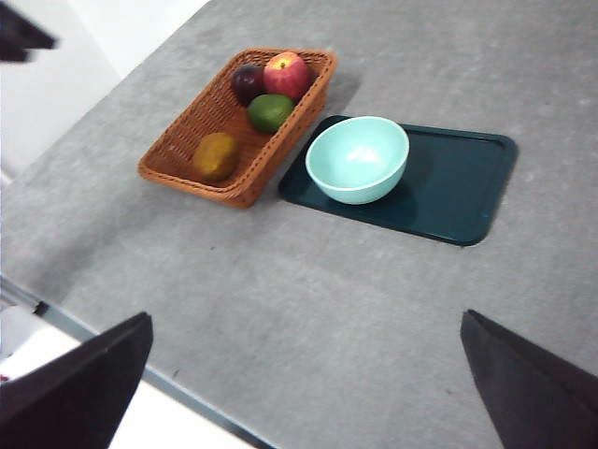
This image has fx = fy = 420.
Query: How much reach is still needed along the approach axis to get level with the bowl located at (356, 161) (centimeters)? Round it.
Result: 43 centimeters.
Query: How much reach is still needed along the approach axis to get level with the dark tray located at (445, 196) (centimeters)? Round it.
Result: 36 centimeters.
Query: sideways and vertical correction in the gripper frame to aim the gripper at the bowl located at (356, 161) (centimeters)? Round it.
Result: Right by 6 centimeters, down by 5 centimeters.
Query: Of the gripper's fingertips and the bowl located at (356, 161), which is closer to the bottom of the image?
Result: The gripper's fingertips.
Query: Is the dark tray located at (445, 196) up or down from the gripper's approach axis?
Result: Down.
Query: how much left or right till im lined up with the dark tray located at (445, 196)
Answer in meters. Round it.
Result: Right by 0.16 meters.
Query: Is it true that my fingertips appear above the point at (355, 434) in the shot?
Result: Yes.
